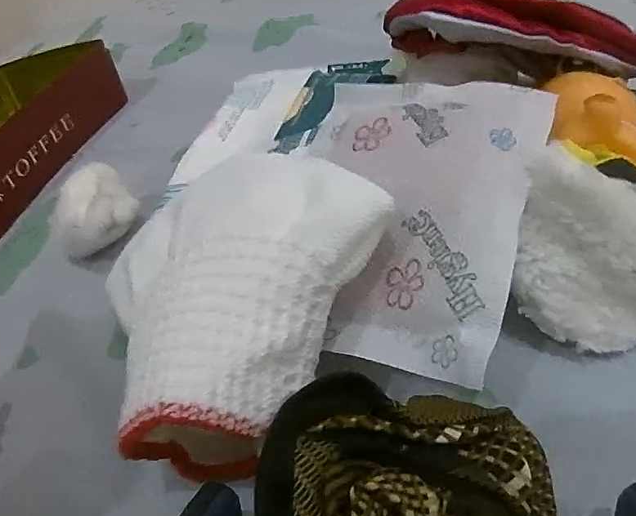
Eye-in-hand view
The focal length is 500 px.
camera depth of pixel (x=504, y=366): 5 inches.
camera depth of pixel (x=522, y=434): 5 inches.
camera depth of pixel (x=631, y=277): 4 inches.
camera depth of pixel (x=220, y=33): 14 inches.
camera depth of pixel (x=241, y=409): 4 inches.
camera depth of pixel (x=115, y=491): 6 inches.
